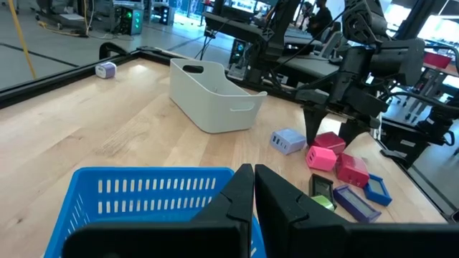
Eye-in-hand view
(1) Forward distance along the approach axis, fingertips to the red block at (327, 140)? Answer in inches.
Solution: 13.0 in.
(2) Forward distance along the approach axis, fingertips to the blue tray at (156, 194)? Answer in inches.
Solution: 4.4 in.
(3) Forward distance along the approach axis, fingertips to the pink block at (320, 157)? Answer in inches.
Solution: 10.7 in.
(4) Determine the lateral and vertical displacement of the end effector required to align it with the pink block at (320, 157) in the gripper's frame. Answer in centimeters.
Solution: 14.6 cm right; 12.7 cm down.
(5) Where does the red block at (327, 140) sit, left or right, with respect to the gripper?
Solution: Right.
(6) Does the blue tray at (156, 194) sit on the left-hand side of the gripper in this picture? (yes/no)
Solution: Yes.
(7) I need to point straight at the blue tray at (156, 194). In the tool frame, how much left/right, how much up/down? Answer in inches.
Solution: 3.5 in left; 3.6 in down.
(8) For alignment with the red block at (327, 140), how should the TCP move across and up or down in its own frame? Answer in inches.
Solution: 7.0 in right; 4.7 in down.
